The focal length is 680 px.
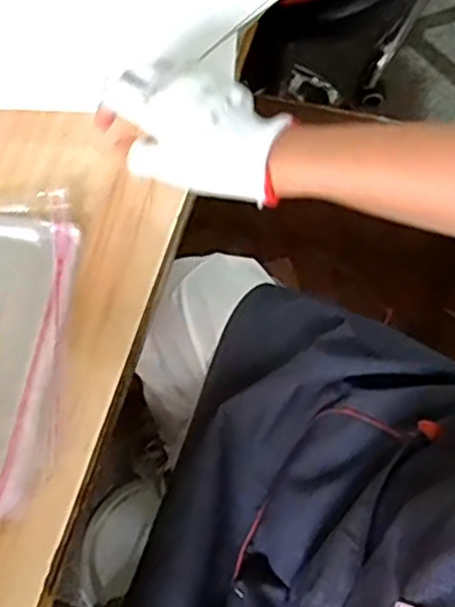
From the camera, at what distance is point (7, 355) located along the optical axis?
517mm

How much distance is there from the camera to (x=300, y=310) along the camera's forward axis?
0.617 meters

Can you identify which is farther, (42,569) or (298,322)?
(298,322)

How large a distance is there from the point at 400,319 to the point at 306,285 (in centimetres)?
19.5

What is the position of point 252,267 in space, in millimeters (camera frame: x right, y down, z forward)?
(24, -37, 685)

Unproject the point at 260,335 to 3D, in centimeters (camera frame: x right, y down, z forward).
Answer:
(2.9, 2.9, 62.3)

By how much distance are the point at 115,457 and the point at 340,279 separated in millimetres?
566

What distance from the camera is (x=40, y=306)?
0.531 metres

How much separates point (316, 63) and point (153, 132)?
47.49 inches

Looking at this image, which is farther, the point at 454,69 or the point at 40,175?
the point at 454,69

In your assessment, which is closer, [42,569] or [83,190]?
[42,569]

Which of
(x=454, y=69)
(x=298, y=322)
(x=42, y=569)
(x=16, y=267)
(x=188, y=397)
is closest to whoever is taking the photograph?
(x=42, y=569)

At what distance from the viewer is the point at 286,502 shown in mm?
566

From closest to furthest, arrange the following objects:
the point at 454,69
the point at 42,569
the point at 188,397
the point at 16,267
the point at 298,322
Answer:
1. the point at 42,569
2. the point at 16,267
3. the point at 298,322
4. the point at 188,397
5. the point at 454,69

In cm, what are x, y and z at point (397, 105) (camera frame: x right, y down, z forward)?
(40.3, -47.5, 165.1)

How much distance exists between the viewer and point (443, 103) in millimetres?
1596

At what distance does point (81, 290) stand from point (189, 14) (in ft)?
0.861

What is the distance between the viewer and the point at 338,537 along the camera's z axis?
468 mm

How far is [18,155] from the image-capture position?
0.575 meters

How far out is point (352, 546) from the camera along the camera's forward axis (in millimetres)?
452

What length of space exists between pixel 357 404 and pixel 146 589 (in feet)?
0.747

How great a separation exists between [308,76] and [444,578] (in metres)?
1.563

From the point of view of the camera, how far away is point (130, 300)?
1.774 ft
